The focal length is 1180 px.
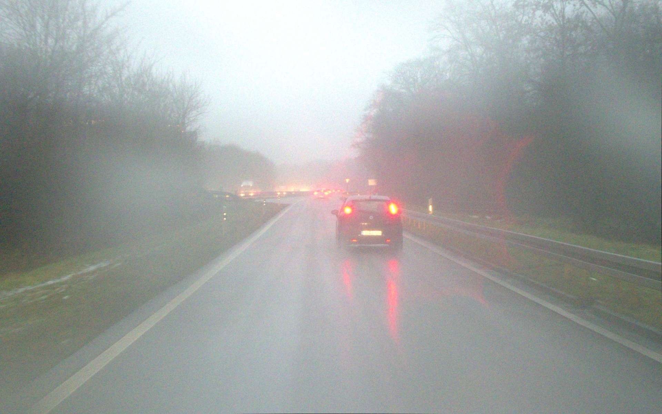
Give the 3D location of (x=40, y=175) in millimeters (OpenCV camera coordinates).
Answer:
(-7745, -716, 31707)

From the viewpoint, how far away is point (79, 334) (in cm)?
1257

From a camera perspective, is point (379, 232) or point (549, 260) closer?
point (549, 260)

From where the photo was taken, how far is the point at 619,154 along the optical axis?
4664 centimetres

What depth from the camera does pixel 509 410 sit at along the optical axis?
27.5 feet

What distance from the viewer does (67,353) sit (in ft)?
36.6

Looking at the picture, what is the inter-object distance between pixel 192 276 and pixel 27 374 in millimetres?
11110

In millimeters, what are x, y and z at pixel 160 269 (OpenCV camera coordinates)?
(-3209, 1259, 22510)

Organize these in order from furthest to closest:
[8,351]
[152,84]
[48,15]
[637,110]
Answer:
[152,84] → [637,110] → [48,15] → [8,351]

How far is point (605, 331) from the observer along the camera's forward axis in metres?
13.4

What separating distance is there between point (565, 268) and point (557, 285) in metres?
2.69

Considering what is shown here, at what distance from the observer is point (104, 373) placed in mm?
9895

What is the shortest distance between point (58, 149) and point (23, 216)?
21.8 ft

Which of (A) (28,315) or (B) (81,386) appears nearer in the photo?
(B) (81,386)

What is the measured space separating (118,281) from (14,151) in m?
12.5

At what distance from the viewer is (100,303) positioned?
1590 centimetres

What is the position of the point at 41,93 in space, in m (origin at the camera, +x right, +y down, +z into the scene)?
(-9.05, -3.40, 37.16)

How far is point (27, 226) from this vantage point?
3189 cm

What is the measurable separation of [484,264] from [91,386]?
15759mm

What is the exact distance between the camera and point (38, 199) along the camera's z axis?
32874 millimetres

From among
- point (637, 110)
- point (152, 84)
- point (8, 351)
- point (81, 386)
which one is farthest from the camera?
point (152, 84)

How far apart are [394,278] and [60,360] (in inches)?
744

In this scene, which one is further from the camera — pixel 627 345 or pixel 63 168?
pixel 63 168
